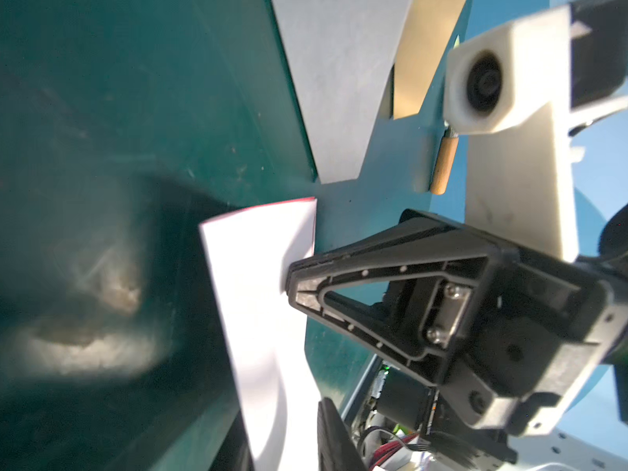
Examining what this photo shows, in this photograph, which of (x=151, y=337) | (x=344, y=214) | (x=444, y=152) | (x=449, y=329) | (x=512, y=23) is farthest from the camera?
(x=444, y=152)

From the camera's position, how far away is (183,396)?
0.270ft

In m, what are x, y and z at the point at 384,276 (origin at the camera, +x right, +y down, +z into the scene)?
(0.028, 0.016, 0.110)

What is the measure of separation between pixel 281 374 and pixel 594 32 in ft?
0.49

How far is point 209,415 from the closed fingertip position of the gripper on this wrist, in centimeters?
3.3

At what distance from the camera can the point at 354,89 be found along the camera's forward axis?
0.11 m

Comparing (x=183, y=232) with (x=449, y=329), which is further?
(x=449, y=329)

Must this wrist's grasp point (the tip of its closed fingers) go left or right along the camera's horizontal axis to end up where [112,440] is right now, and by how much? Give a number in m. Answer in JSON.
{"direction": "left", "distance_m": 0.045}

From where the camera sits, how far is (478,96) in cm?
11.1

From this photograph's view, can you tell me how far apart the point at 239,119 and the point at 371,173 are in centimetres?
12.9

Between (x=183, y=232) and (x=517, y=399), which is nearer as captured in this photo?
(x=183, y=232)

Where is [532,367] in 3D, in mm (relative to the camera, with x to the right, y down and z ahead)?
(72, 41, 93)

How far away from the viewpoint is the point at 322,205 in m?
0.14

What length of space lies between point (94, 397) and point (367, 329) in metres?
0.10

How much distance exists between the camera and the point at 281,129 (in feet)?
0.32

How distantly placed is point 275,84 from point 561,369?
127mm

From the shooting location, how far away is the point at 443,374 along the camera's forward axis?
4.42 inches

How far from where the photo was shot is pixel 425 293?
116 mm

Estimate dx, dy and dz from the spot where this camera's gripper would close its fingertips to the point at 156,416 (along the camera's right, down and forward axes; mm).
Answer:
(-39, -4, -18)

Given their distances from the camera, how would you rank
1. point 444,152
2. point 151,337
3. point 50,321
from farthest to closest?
point 444,152 → point 151,337 → point 50,321

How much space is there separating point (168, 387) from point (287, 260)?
0.06m

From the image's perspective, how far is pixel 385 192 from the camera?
9.28 inches

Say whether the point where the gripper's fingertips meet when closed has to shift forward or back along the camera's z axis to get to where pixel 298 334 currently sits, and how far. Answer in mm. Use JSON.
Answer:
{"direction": "forward", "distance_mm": 46}

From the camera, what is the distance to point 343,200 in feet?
0.53

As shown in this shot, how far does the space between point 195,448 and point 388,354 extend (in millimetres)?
86

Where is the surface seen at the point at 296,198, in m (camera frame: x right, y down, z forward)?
(-0.009, -0.015, 0.116)

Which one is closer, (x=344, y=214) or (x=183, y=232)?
(x=183, y=232)
